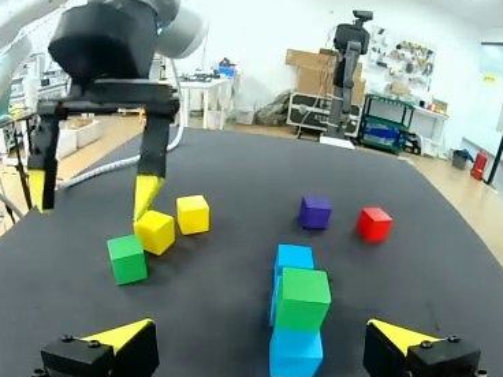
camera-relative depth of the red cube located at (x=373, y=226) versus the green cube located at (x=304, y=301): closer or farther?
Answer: farther
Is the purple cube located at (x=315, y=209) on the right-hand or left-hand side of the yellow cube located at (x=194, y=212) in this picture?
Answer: right
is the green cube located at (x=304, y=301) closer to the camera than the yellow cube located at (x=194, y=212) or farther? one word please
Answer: closer
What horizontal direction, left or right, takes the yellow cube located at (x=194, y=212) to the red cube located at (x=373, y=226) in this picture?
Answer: right
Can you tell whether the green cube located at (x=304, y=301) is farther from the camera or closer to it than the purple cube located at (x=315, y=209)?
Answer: closer
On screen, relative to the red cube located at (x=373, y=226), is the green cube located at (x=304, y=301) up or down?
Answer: down
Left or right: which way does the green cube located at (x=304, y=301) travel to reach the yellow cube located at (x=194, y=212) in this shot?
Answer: left
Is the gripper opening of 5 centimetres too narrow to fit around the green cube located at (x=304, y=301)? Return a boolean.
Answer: False
